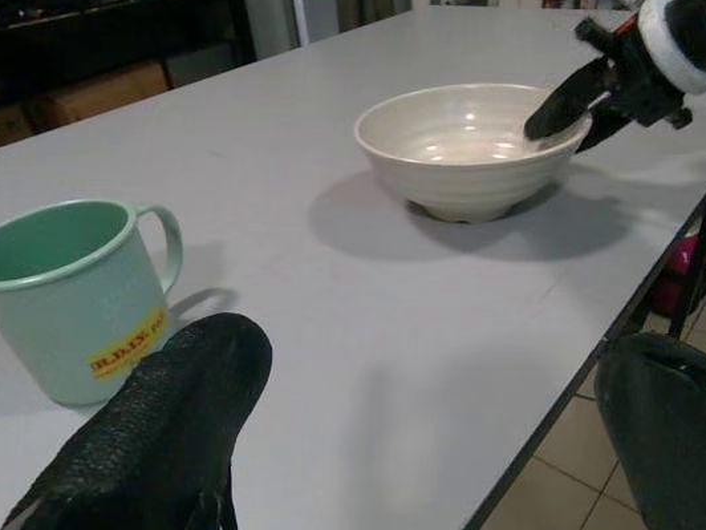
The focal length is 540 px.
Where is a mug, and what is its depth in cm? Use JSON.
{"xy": [61, 276], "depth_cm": 22.1}
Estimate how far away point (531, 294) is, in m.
0.308
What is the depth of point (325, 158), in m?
0.478
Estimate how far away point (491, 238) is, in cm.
35.7
